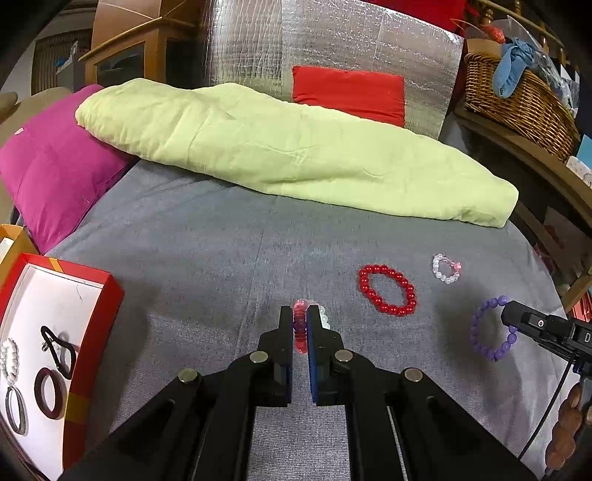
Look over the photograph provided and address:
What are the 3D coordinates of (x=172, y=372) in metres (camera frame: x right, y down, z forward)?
(-0.093, 0.090, 0.137)

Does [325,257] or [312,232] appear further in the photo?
[312,232]

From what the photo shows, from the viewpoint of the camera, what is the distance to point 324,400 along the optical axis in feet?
0.212

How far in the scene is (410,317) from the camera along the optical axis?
0.624 feet

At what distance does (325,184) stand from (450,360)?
0.888 feet

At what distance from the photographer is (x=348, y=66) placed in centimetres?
59.3

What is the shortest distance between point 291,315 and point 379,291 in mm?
129

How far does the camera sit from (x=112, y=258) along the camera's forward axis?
202mm

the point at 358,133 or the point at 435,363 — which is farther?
the point at 358,133

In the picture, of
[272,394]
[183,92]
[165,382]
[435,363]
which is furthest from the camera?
[183,92]

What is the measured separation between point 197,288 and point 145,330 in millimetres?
64

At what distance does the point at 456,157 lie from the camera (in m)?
0.332

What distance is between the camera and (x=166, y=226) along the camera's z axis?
0.249 meters

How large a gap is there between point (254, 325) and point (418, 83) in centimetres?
94.4

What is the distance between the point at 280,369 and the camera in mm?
74

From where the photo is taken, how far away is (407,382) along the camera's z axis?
6.1 cm

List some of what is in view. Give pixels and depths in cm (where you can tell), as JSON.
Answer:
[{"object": "folded light green blanket", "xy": [289, 148], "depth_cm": 27.9}, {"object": "white-pink bead bracelet", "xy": [447, 268]}, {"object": "red bead bracelet", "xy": [387, 289]}, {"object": "wicker basket", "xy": [518, 100]}, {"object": "magenta pillow", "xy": [56, 167]}, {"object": "red cushion", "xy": [348, 93], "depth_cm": 61.1}]

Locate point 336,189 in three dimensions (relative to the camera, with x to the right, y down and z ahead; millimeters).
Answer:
(59, -92, 313)
